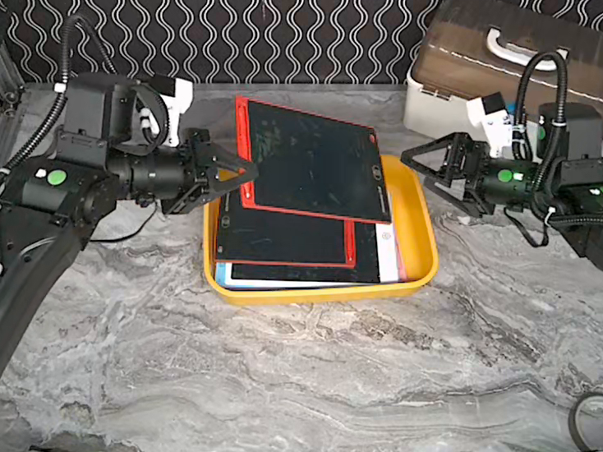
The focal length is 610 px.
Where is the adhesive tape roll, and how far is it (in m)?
(598, 420), 0.834 m
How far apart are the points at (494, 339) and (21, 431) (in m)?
0.681
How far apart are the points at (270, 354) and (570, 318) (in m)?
0.457
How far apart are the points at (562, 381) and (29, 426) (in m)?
0.742
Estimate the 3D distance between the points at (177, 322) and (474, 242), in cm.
50.1
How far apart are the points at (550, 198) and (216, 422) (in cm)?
52.2
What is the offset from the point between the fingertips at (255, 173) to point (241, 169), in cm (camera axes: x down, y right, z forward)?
-0.5, -1.5, -0.4
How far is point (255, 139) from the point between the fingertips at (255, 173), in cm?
4.8
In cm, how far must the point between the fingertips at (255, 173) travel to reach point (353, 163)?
16.3
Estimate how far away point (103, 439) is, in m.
0.819
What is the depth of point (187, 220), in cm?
103.1
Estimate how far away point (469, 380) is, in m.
0.869
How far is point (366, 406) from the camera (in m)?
0.848
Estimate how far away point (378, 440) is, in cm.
81.9
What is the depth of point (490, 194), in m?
0.732
